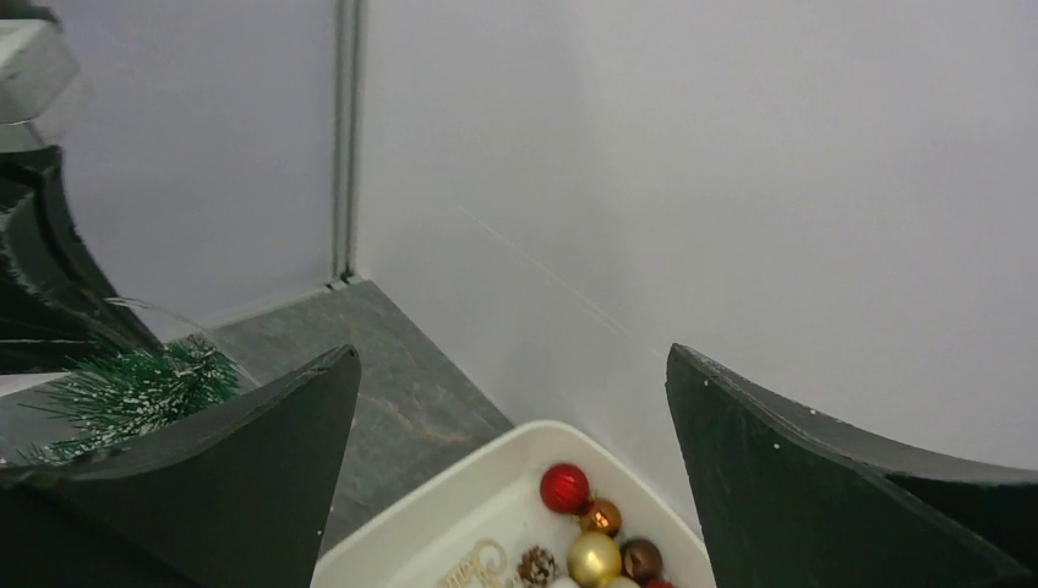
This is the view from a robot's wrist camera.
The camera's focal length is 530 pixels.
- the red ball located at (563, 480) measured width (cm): 5.6
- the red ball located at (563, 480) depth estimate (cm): 59.7
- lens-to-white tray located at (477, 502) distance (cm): 59.8
